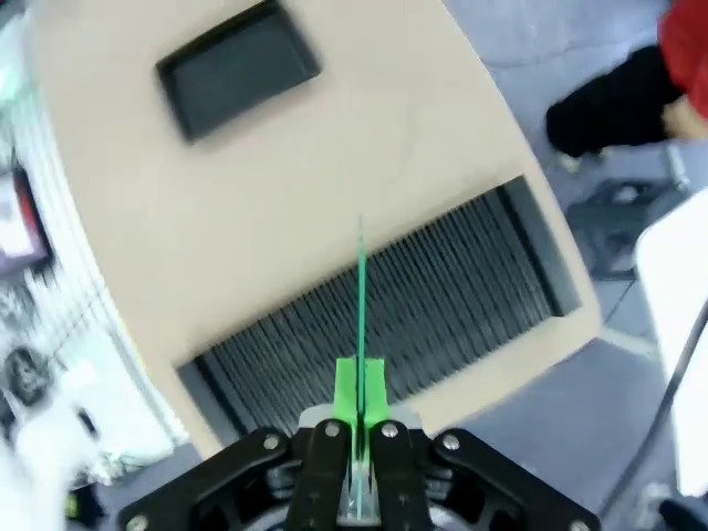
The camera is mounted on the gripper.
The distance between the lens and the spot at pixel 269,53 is 45.5 cm.
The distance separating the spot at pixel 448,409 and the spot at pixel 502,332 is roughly 12.4 cm.
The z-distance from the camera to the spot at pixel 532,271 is 45.5 cm.
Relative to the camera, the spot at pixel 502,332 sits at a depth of 46.2 cm.
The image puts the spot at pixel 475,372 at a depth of 48.3 cm.
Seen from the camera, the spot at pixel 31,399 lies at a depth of 61.8 cm.
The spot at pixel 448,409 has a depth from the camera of 49.0 cm.
